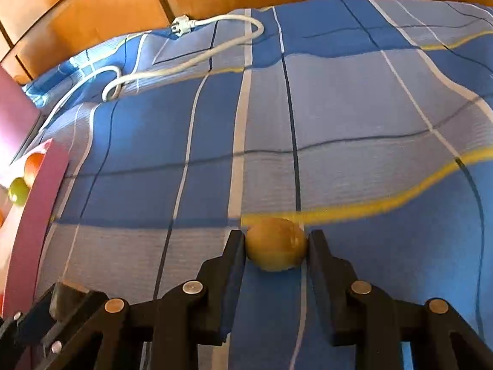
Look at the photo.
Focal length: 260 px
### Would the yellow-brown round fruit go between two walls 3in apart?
Yes

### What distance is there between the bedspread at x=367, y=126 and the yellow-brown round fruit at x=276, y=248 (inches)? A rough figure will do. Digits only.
4

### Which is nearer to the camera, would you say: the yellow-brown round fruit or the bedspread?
yellow-brown round fruit

